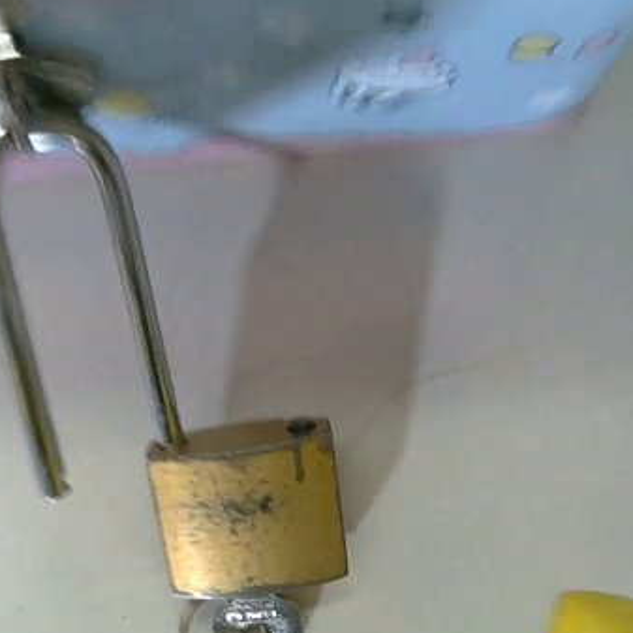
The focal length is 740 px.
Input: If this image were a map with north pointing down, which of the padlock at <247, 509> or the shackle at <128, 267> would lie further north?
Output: the padlock
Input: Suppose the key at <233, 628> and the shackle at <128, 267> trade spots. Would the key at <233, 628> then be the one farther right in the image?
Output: no
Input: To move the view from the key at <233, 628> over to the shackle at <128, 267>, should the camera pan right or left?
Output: left
